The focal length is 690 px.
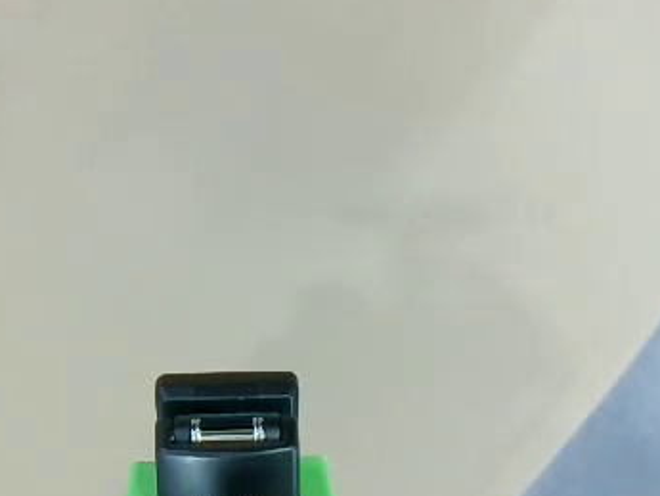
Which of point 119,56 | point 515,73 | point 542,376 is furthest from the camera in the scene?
point 542,376

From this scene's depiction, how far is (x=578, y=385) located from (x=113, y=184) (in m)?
0.329

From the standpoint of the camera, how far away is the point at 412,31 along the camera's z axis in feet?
1.324

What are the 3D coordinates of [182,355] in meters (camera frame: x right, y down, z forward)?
(-0.088, 0.064, 0.407)

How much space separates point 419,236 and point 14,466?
0.967ft

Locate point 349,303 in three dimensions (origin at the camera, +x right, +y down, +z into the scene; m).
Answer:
(0.012, 0.033, 0.419)

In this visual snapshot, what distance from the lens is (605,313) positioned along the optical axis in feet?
1.469

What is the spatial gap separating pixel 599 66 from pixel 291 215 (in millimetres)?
225

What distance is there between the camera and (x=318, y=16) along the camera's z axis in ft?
1.292

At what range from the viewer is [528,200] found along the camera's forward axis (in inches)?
16.86

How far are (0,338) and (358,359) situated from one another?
221 millimetres

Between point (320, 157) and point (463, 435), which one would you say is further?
point (463, 435)

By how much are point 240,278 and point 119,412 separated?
0.368 ft

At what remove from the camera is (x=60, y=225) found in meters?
0.385

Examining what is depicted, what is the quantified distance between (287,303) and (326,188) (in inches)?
2.82

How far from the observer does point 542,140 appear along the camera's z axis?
425 millimetres

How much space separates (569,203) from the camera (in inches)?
17.06

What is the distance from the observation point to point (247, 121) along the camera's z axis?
39.5 cm

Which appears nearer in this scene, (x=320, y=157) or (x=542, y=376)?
(x=320, y=157)

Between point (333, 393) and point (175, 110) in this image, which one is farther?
point (333, 393)

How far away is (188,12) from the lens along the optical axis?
1.253 feet

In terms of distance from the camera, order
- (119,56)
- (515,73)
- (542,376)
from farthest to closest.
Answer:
(542,376)
(515,73)
(119,56)

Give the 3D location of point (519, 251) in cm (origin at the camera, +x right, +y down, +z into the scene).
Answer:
(12.0, 0.1, 43.2)
